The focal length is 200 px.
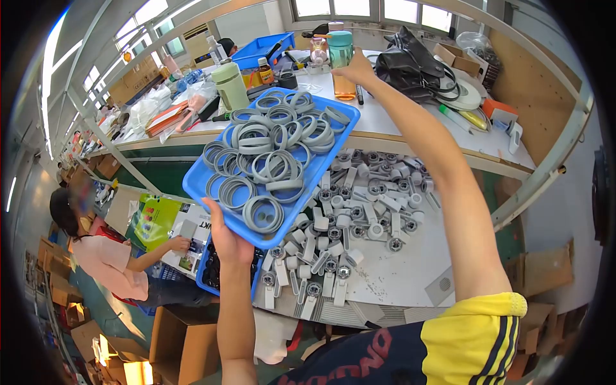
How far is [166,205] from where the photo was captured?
3.604 feet

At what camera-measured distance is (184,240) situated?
88.2 cm

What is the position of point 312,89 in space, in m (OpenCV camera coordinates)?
(0.014, -0.336, 0.561)

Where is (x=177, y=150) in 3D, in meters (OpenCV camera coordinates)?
(-1.138, -0.395, 1.420)

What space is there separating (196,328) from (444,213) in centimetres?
133.0

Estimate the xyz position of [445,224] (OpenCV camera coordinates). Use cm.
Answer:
(20.0, 4.2, 23.4)

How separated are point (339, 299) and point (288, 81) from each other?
0.80m

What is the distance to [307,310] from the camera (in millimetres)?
716

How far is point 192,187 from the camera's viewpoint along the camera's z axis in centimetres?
34.9

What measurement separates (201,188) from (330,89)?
47.6cm

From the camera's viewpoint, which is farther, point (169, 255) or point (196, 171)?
point (169, 255)

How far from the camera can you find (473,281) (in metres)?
0.15

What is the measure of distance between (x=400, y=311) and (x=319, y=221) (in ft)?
1.77

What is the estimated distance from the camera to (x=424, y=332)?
0.18m

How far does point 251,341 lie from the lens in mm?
314

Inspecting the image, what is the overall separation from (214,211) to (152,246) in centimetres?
121.3

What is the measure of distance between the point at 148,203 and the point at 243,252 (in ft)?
4.55

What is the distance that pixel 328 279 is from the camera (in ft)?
2.45

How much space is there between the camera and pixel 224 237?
0.29 metres
